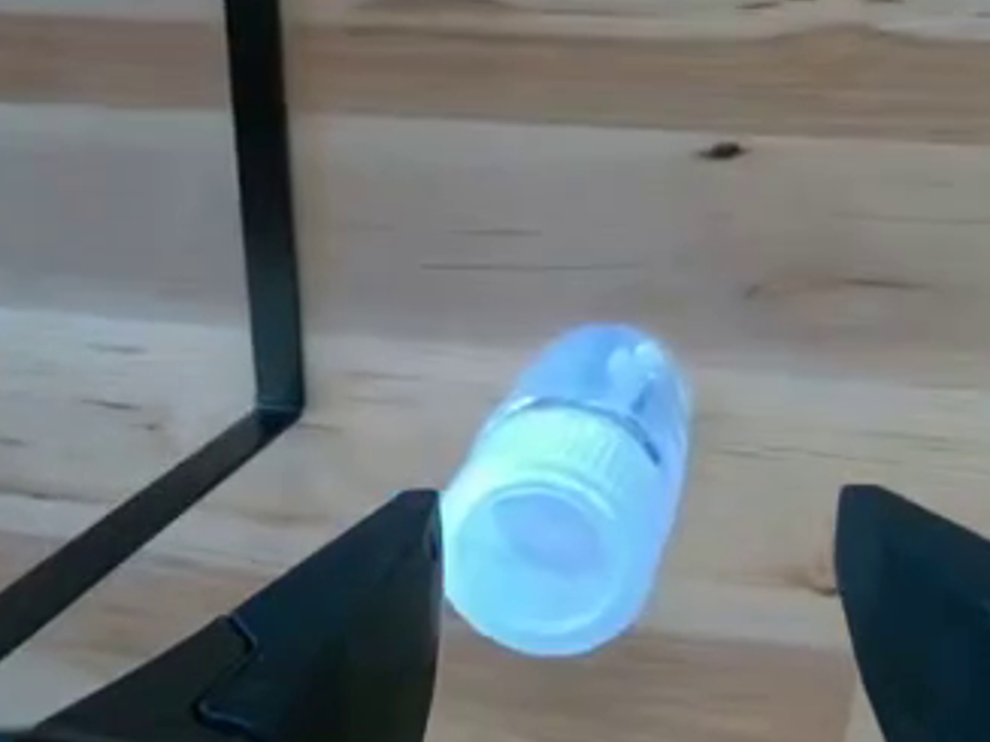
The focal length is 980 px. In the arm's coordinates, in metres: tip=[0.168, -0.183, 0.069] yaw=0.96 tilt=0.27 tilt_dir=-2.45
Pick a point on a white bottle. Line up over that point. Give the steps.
White bottle: pixel (567, 492)
Spot straight below the gripper: (731, 336)
Gap right in the picture ≈ -0.015 m
Gap up in the picture ≈ -0.005 m
Picture right, in the arm's axes = (cos(yaw), sin(yaw)) = (cos(0.96), sin(0.96)) = (0.574, 0.819)
Picture up, in the arm's axes = (-sin(yaw), cos(yaw)) = (-0.819, 0.574)
Move = gap right · picture right + gap up · picture up = -0.015 · (0.574, 0.819) + (-0.005) · (-0.819, 0.574) = (-0.005, -0.015) m
New position = tip + move = (0.168, -0.183) + (-0.005, -0.015) = (0.163, -0.198) m
Distance to move = √((-0.005)² + (-0.015)²) = 0.016 m
Lined up before the move (within 0.02 m)? 0.016 < 0.02, so yes
